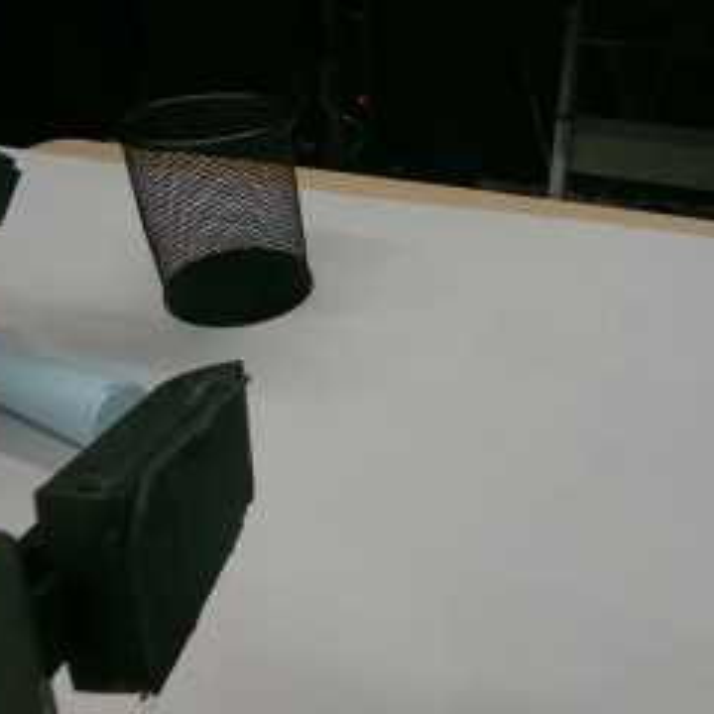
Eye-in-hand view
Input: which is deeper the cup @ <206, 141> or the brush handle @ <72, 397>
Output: cup
